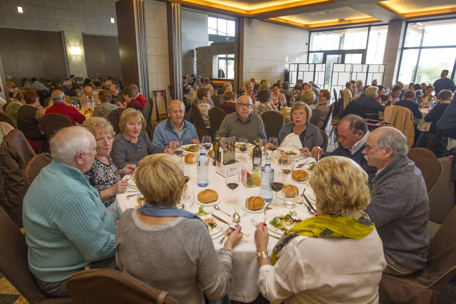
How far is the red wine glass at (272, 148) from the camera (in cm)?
283.0
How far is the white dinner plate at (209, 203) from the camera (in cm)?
181.7
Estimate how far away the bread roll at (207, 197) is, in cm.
182.7
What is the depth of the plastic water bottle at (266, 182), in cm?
188.1
